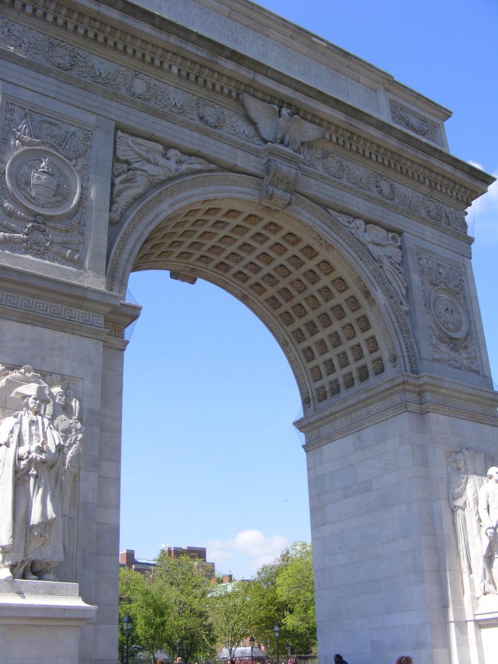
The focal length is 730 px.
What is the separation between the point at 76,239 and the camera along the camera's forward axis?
15.3 metres

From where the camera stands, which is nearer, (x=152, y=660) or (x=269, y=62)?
(x=269, y=62)

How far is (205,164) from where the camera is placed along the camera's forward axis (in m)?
18.4

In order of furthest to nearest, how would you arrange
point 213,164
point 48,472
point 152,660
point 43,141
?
1. point 152,660
2. point 213,164
3. point 43,141
4. point 48,472

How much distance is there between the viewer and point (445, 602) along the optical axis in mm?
17578

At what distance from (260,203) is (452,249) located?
7314mm

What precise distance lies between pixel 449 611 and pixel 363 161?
498 inches

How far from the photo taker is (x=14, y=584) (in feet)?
37.7

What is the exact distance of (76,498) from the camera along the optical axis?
13.2 meters

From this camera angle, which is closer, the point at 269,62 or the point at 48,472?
the point at 48,472

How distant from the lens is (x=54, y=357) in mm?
14031

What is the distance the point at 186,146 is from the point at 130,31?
118 inches

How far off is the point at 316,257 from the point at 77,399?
367 inches

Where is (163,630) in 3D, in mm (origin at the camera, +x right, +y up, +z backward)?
(-5720, -19881, -48531)

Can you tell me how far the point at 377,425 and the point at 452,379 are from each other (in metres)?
2.56

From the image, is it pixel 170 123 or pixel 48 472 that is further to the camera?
pixel 170 123

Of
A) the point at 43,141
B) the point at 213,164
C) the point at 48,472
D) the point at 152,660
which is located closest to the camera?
the point at 48,472

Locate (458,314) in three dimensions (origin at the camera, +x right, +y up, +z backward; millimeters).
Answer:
(6322, 518, -21969)

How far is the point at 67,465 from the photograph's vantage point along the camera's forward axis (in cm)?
1307

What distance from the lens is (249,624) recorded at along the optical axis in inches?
2121

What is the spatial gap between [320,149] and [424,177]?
4079mm

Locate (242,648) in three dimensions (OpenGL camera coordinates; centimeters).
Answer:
(-69, -3213, -7394)

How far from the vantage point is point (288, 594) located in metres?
51.8
